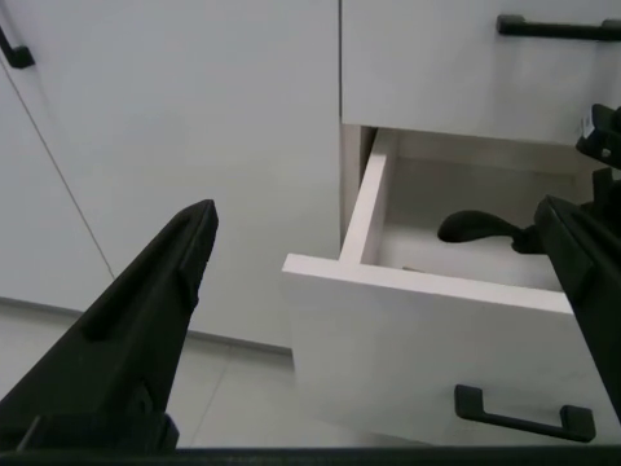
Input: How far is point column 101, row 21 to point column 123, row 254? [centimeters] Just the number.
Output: 33.5
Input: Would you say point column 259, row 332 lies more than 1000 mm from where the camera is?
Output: no
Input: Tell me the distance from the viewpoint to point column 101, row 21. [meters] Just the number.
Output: 0.435
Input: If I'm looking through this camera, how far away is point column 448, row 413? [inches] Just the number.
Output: 13.7
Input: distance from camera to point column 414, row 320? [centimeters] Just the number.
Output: 28.4
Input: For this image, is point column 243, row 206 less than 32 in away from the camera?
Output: yes
